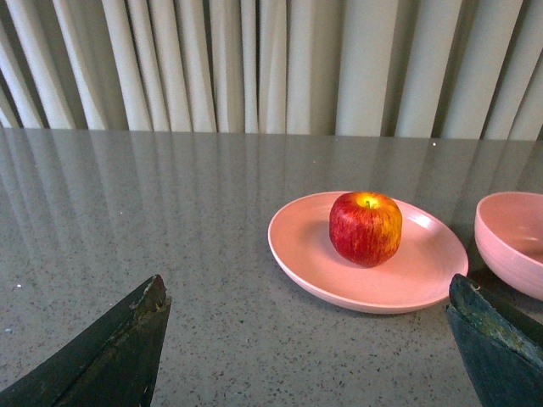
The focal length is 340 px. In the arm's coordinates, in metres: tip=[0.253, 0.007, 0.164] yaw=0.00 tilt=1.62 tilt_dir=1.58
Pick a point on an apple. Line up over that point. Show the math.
Apple: at (365, 218)
Spot straight below the gripper: below the picture
Gap right in the picture ≈ 0.079 m
Gap up in the picture ≈ 0.187 m
Picture right, in the arm's axes = (cos(yaw), sin(yaw)) = (cos(0.00), sin(0.00)) = (1.000, 0.000)
Picture up, in the arm's axes = (-sin(yaw), cos(yaw)) = (0.000, 1.000)
Move = gap right × picture right + gap up × picture up = 0.079 × (1.000, 0.000) + 0.187 × (0.000, 1.000) = (0.079, 0.187) m
Target = tip + move = (0.253, 0.007) + (0.079, 0.187) = (0.332, 0.194) m
Distance to move = √(0.079² + 0.187²) = 0.203 m
Lined up to begin with (within 0.02 m)? 0.203 ≥ 0.02, so no
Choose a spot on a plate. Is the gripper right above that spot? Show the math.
Plate: at (411, 281)
Spot straight below the gripper: below the picture
Gap right in the picture ≈ 0.128 m
Gap up in the picture ≈ 0.169 m
Picture right, in the arm's axes = (cos(yaw), sin(yaw)) = (cos(0.00), sin(0.00)) = (1.000, 0.000)
Picture up, in the arm's axes = (-sin(yaw), cos(yaw)) = (0.000, 1.000)
Move = gap right × picture right + gap up × picture up = 0.128 × (1.000, 0.000) + 0.169 × (0.000, 1.000) = (0.128, 0.169) m
Target = tip + move = (0.253, 0.007) + (0.128, 0.169) = (0.381, 0.176) m
Distance to move = √(0.128² + 0.169²) = 0.212 m
Lined up (within 0.02 m)? 0.212 ≥ 0.02, so no
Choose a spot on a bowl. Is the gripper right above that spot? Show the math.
Bowl: at (507, 216)
Spot straight below the gripper: below the picture
Gap right in the picture ≈ 0.254 m
Gap up in the picture ≈ 0.242 m
Picture right, in the arm's axes = (cos(yaw), sin(yaw)) = (cos(0.00), sin(0.00)) = (1.000, 0.000)
Picture up, in the arm's axes = (-sin(yaw), cos(yaw)) = (0.000, 1.000)
Move = gap right × picture right + gap up × picture up = 0.254 × (1.000, 0.000) + 0.242 × (0.000, 1.000) = (0.254, 0.242) m
Target = tip + move = (0.253, 0.007) + (0.254, 0.242) = (0.507, 0.249) m
Distance to move = √(0.254² + 0.242²) = 0.351 m
Lined up (within 0.02 m)? 0.351 ≥ 0.02, so no
